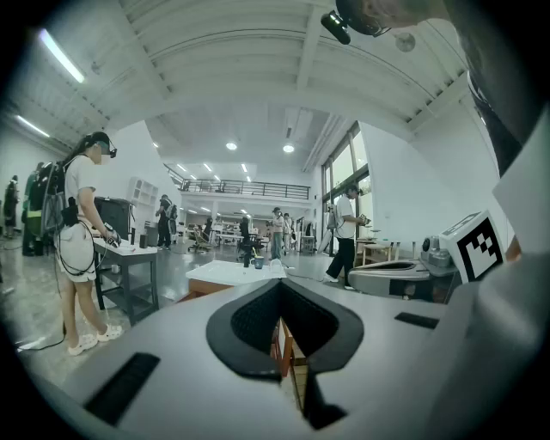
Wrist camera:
The straight-line distance between the surface at (x=338, y=271) and the surface at (x=204, y=278) is 2.16 meters.
The straight-line distance between the surface at (x=341, y=167) and the surface at (x=382, y=133) is 2.45 meters.
The straight-line distance between the surface at (x=289, y=121) and the surface at (x=288, y=256) is 5.14 meters.
